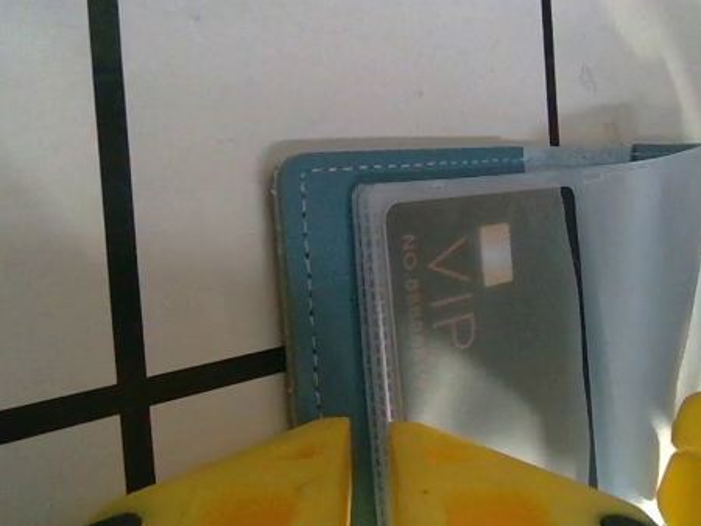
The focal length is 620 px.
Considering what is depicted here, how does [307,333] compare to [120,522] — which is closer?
[120,522]

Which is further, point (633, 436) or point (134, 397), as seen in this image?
point (633, 436)

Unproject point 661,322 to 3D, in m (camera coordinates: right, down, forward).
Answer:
(0.078, 0.015, 0.153)

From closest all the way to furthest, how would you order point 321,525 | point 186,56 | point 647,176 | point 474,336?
1. point 321,525
2. point 186,56
3. point 474,336
4. point 647,176

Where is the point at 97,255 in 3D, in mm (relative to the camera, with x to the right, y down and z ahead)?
(-32, -1, 79)

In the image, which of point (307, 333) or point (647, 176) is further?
point (647, 176)

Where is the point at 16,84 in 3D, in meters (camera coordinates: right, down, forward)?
(-0.040, -0.021, 0.072)

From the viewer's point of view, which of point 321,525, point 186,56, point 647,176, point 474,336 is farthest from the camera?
point 647,176

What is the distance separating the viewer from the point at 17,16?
2.82 inches

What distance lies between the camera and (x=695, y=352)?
6.57 inches

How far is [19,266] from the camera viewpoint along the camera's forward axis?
73 millimetres

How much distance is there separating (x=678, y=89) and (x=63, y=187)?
17.4 cm

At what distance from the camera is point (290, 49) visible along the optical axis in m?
0.095

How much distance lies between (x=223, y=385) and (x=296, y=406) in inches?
0.46

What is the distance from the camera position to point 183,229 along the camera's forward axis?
8.6cm

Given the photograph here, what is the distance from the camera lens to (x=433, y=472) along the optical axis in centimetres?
7.5

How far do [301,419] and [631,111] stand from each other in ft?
0.410

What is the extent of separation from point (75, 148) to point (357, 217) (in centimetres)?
4.0

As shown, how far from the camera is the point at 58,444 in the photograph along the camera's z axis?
7.7 centimetres

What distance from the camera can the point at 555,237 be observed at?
0.124 metres

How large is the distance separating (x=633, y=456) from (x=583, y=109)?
84 mm

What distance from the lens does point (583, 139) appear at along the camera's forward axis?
14.7 centimetres

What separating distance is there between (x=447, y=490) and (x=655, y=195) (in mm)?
108
